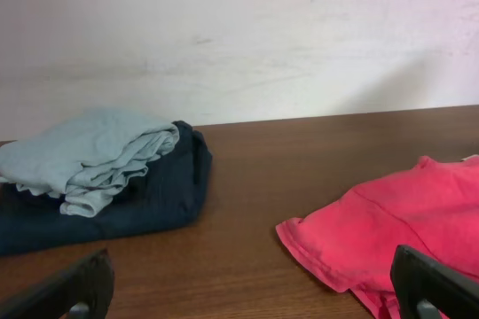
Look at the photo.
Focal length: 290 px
Which vertical edge of the picture, right or left, is furthest from the T-shirt at pixel 451,208?
a: left b: right
-> a
If you counted objects on each side of the photo's vertical midline, which side's count, right or left, would leave out the dark cloth at pixel 19,225?
a: left b: right
-> b
